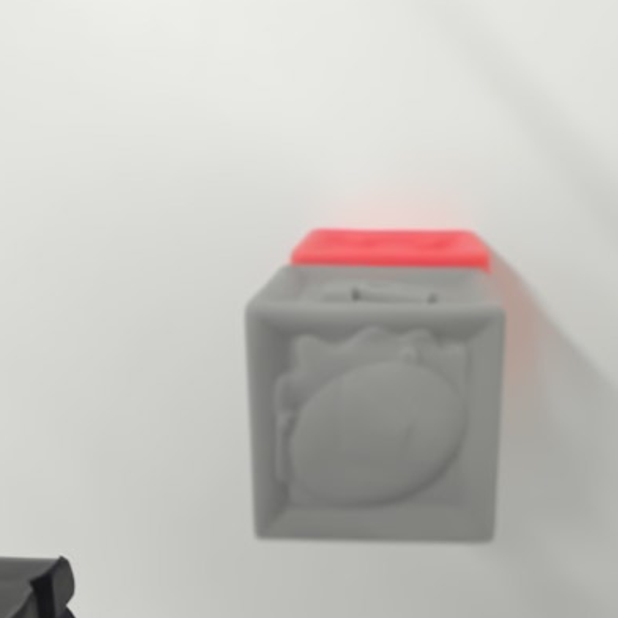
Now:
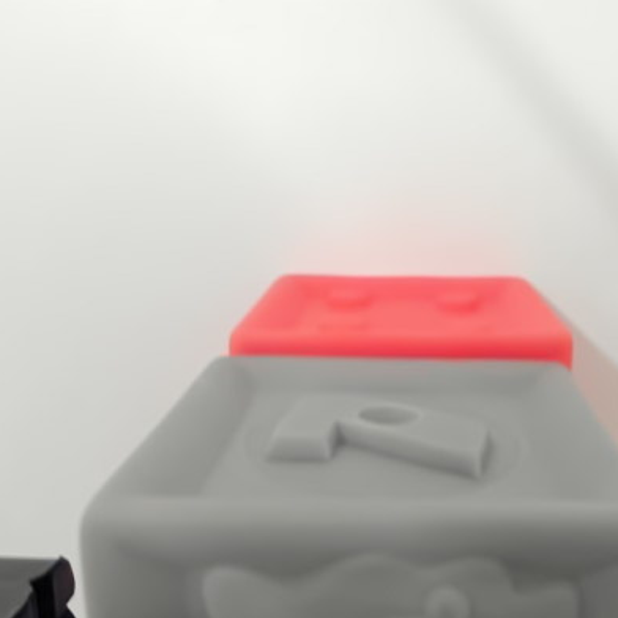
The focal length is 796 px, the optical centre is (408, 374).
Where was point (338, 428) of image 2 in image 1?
[355, 289]
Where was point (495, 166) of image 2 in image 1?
[451, 158]
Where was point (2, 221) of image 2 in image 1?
[132, 194]
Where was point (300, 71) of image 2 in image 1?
[326, 98]
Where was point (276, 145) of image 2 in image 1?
[310, 145]
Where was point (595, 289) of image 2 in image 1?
[517, 239]
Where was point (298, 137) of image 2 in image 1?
[324, 140]
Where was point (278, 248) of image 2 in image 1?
[310, 211]
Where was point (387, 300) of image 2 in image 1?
[381, 241]
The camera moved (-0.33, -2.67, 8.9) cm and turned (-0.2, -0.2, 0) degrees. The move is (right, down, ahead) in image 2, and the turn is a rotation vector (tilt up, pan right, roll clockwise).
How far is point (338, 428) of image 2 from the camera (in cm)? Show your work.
Same point in image 1: (355, 289)
Lens distortion: small
Without the rotation = (355, 289) rotated by (0.2, 0.2, 0) degrees = (358, 286)
Parallax in y = 286 - 428 = -142 px
Pixels from centre = 286 - 374 = -88 px
Depth = (focal length * move down - pixels from centre * move ahead) / parallax = (796 * (-2.67) - (-88) * 8.9) / (-142) = (-2125.32 - (-783.2)) / (-142) = -1342.12 / (-142) = 9.5 cm
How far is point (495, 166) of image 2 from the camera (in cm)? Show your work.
Same point in image 1: (451, 158)
Lens distortion: small
Without the rotation = (451, 158) rotated by (0.2, 0.2, 0) degrees = (454, 155)
Parallax in x = 454 - 495 = -41 px
Pixels from centre = 454 - 408 = 46 px
Depth = (focal length * move right - pixels from centre * move ahead) / parallax = (796 * (-0.33) - 46 * 8.9) / (-41) = (-262.68 - 409.4) / (-41) = -672.08 / (-41) = 16.4 cm
